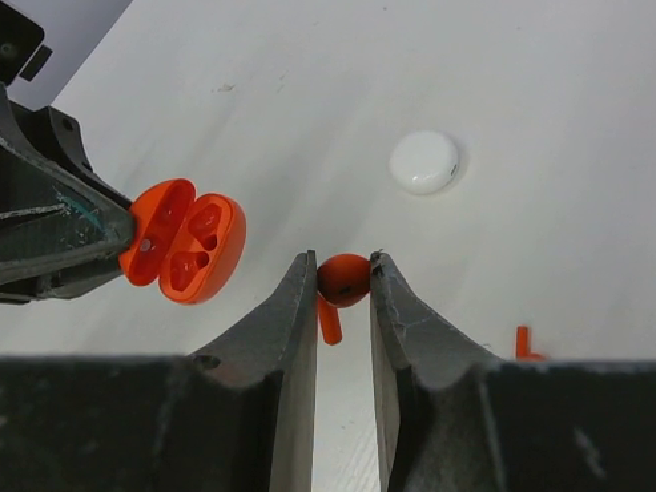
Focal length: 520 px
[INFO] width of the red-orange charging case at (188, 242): 4.6 centimetres
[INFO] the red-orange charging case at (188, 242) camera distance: 21.7 centimetres
